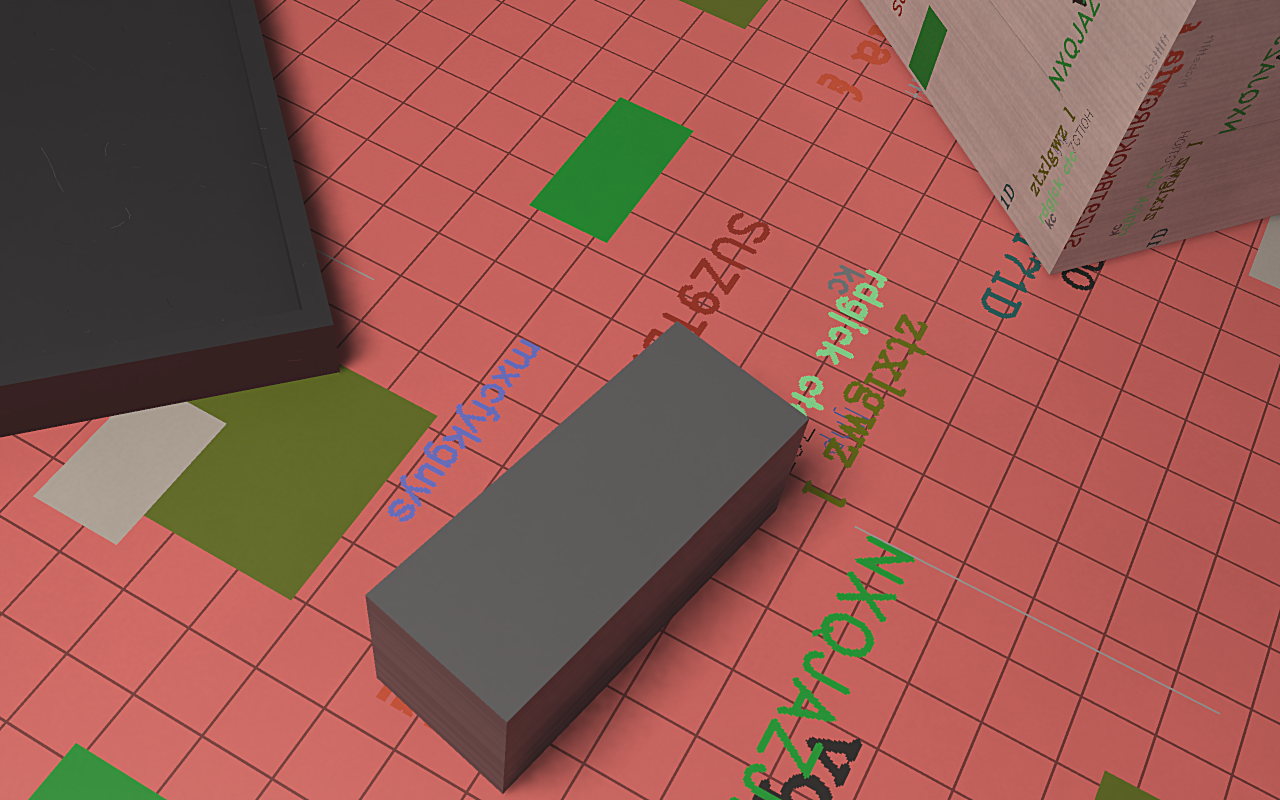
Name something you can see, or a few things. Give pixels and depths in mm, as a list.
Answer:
- block [582, 552]: 183 mm

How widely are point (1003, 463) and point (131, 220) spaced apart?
15.3 centimetres

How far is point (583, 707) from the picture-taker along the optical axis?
0.197 m

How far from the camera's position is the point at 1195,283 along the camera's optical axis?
257 mm

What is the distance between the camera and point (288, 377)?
0.734 feet

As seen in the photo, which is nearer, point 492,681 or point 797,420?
point 492,681

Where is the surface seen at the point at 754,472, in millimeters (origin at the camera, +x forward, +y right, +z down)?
(192, 16, 10)

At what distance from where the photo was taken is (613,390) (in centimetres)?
19.8

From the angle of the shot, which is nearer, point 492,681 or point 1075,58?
point 492,681

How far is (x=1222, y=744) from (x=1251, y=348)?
79mm

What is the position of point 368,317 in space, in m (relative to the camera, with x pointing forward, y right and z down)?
(0.234, -0.046, -0.014)

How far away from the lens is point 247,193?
0.243 m

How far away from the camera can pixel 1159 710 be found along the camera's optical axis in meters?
0.207

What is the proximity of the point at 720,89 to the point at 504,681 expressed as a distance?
5.70 inches

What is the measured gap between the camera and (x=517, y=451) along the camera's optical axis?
222 mm

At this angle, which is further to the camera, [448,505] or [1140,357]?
[1140,357]

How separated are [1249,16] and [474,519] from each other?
13.9 centimetres

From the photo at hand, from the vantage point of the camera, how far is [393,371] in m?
0.228
